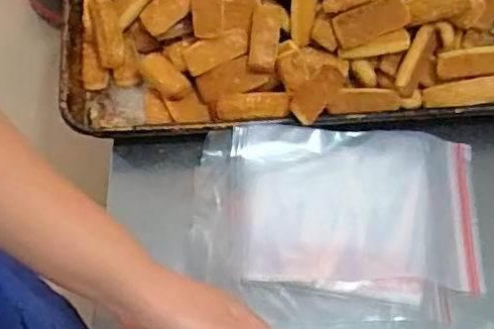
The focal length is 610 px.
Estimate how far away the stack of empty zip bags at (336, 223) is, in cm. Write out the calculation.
Opposite edges: (192, 207), (477, 230)
Actual size ~ 27.5 cm
Size in the image = sqrt((477 - 192)**2 + (230 - 207)**2) = 286 px
Depth = focal length * actual size / size in the image = 610 * 27.5 / 286 = 58.7 cm
